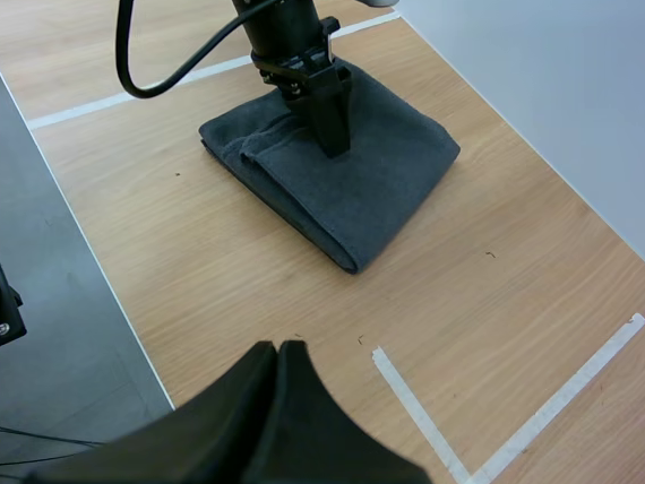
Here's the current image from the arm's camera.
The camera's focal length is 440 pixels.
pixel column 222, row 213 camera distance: 0.379 metres
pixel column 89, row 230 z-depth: 0.350 metres
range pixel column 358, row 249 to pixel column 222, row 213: 0.121 metres
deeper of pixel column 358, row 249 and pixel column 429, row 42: Pixel column 429, row 42
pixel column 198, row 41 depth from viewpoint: 0.473 metres
